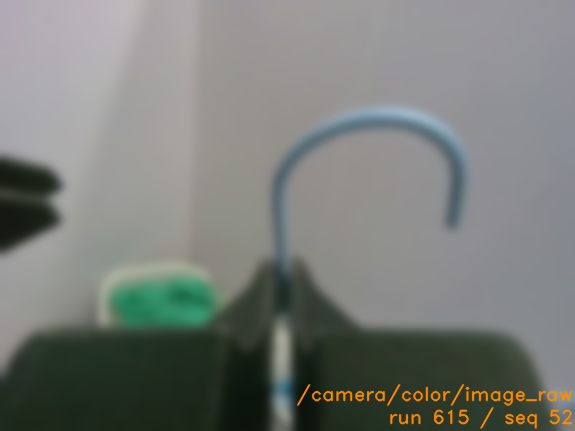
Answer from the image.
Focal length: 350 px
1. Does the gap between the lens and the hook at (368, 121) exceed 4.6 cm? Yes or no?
Yes.
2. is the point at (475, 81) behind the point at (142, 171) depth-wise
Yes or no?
No.
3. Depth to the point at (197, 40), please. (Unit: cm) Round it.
~77 cm.
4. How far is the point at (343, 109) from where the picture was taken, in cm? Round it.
~66 cm.
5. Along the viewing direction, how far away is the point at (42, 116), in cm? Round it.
~57 cm.
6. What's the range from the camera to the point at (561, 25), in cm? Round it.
~46 cm.
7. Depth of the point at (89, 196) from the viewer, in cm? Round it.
~70 cm.
